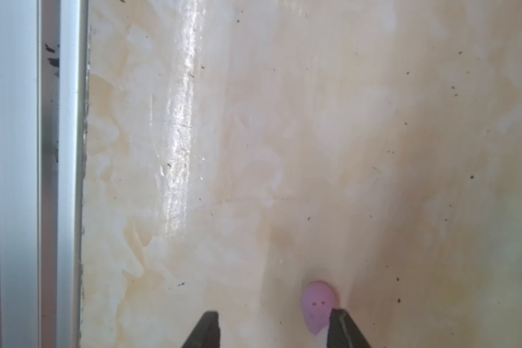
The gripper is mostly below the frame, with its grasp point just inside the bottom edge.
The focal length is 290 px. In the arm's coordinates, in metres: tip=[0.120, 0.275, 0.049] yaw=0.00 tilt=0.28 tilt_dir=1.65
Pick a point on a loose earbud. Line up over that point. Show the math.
Loose earbud: at (318, 304)
Going straight down, the gripper lands at: (275, 265)
Gap right in the image ≈ 0.019 m
Gap up in the image ≈ -0.014 m
Image right, in the arm's axes = (cos(yaw), sin(yaw)) = (cos(0.00), sin(0.00)) = (1.000, 0.000)
Image up, in the arm's axes = (-sin(yaw), cos(yaw)) = (0.000, 1.000)
Move = gap right × image right + gap up × image up = 0.019 × (1.000, 0.000) + (-0.014) × (0.000, 1.000) = (0.019, -0.014) m
Goal = tip + move = (0.120, 0.275) + (0.019, -0.014) = (0.139, 0.261) m
Distance to move = √(0.019² + (-0.014)²) = 0.024 m
Lined up before moving (within 0.02 m)? 0.024 ≥ 0.02, so no
